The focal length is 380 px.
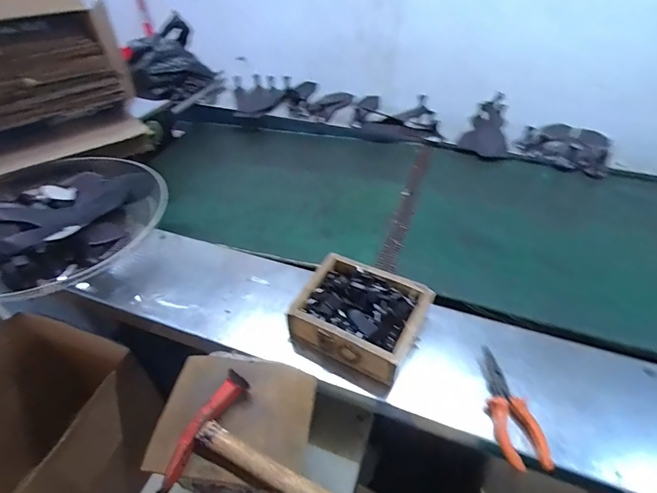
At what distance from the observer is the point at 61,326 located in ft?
2.666

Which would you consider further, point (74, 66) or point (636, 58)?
point (636, 58)

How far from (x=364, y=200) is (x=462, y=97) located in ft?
4.381

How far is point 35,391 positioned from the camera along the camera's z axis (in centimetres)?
78.8

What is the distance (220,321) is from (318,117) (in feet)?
2.505

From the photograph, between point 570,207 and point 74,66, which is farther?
point 74,66

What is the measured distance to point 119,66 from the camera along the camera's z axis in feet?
3.721

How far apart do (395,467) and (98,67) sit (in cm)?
139.3

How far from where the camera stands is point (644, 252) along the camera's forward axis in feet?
2.694

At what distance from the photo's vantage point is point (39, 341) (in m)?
0.795

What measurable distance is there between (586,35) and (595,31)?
3.0 centimetres

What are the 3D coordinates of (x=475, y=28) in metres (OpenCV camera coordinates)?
(0.676, -1.008, 1.770)

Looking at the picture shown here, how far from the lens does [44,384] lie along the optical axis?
0.796 m

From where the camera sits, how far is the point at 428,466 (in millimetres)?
1046

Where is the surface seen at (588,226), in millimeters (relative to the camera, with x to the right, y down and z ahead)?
(580, -46, 867)

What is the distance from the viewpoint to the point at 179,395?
49.1 cm

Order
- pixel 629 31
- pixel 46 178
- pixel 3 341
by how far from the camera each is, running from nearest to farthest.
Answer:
pixel 3 341
pixel 46 178
pixel 629 31

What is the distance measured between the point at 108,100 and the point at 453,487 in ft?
4.611

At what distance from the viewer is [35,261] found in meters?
0.680

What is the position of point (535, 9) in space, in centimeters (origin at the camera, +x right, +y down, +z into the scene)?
(89.1, -102.4, 166.7)

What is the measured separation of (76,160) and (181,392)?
2.255 feet

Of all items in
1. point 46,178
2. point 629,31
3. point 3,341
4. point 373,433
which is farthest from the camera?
point 629,31

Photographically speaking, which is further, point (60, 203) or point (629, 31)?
point (629, 31)
